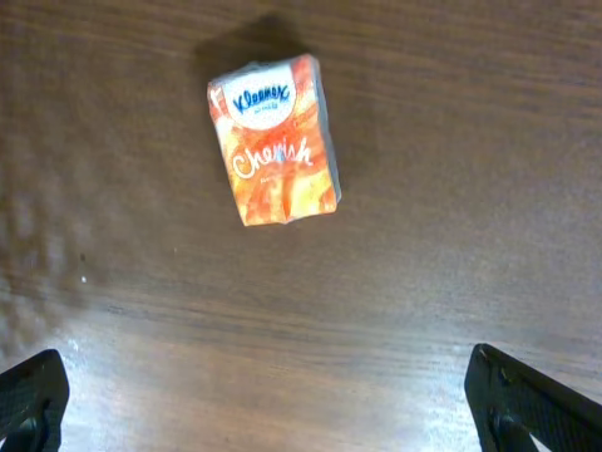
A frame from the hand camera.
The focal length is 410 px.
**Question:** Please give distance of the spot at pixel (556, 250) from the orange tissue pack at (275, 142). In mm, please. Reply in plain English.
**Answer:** A straight line from the spot at pixel (556, 250) to the orange tissue pack at (275, 142) would be 170 millimeters long.

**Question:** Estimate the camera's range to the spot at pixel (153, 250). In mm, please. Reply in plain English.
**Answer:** The estimated depth of the spot at pixel (153, 250) from the camera is 247 millimeters.

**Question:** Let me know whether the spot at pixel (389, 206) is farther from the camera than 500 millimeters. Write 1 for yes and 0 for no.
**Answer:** 0

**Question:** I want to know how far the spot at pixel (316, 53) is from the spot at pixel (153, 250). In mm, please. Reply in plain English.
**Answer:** The direct distance between the spot at pixel (316, 53) and the spot at pixel (153, 250) works out to 148 millimeters.

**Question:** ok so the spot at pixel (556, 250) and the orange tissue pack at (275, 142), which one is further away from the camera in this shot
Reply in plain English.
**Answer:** In terms of distance to the camera, between the spot at pixel (556, 250) and the orange tissue pack at (275, 142) the larger belongs to the spot at pixel (556, 250).

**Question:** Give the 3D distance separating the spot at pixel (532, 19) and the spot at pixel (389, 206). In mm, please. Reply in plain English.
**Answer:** The 3D distance between the spot at pixel (532, 19) and the spot at pixel (389, 206) comes to 111 millimeters.

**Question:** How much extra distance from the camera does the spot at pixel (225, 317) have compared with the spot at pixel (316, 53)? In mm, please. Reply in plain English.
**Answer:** The spot at pixel (225, 317) is farther from the camera than the spot at pixel (316, 53) by 54 millimeters.

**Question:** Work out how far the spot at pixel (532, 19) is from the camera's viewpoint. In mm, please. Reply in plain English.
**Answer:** The spot at pixel (532, 19) sits 200 millimeters from the camera.

